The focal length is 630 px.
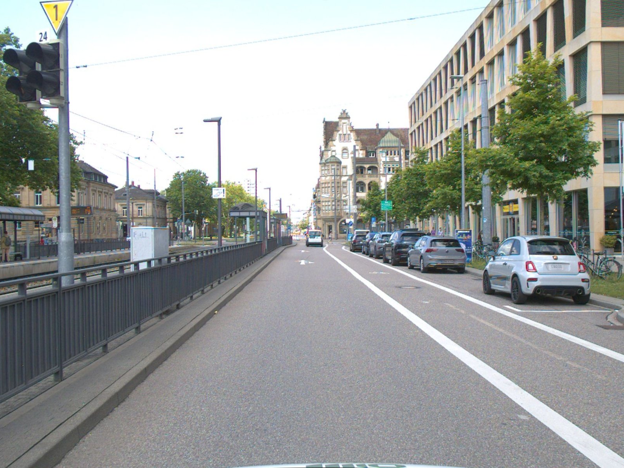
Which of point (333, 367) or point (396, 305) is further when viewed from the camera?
point (396, 305)

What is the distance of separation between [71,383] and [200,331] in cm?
400

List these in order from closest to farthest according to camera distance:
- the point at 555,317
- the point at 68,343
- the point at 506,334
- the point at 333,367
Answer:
the point at 68,343 → the point at 333,367 → the point at 506,334 → the point at 555,317

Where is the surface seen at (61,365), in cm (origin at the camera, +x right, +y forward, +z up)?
(-233, 590, -116)

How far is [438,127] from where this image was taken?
71561mm

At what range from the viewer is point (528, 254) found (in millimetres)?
14154

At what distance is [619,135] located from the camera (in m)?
28.1

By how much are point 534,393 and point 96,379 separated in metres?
4.28

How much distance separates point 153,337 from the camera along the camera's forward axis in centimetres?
858

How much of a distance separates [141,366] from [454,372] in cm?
345

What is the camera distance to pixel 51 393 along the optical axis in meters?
5.56

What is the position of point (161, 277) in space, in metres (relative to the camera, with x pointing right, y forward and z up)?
(-2.40, 10.09, -0.66)

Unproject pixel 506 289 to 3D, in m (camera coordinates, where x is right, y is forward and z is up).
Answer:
(4.68, 15.05, -1.28)

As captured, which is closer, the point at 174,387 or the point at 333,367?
the point at 174,387

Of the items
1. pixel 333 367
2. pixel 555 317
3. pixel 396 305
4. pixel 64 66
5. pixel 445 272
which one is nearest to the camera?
pixel 64 66

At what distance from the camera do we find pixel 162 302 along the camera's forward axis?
10.1 metres

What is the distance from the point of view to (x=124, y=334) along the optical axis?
311 inches

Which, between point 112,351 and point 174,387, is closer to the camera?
point 174,387

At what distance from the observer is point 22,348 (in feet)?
16.9

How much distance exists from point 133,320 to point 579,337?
6.58 m

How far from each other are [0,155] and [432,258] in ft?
124

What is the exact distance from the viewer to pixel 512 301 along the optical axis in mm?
14669

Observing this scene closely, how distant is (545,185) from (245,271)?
38.3ft
